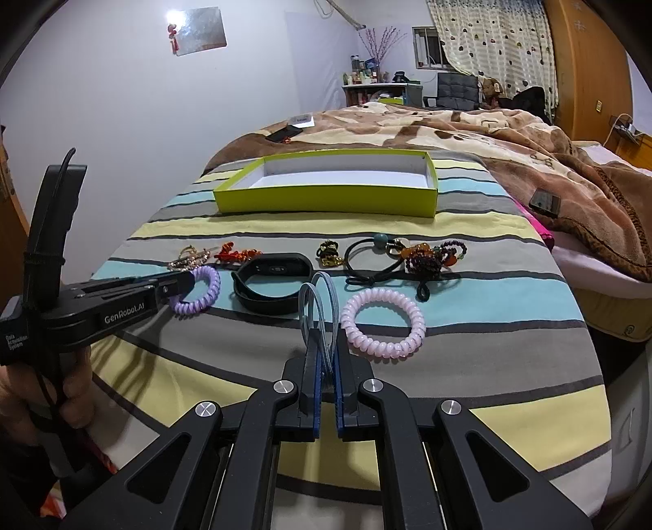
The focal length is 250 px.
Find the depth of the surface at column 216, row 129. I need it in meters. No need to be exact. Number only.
1.38
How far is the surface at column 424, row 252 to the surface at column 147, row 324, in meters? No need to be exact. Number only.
0.23
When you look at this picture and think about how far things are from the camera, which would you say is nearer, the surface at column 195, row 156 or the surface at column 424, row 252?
surface at column 424, row 252
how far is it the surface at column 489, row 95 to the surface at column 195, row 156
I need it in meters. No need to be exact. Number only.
2.51
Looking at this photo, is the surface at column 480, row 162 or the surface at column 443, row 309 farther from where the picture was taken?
surface at column 480, row 162
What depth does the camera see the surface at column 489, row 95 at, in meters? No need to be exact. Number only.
1.47
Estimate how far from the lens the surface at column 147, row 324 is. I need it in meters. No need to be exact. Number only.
0.17
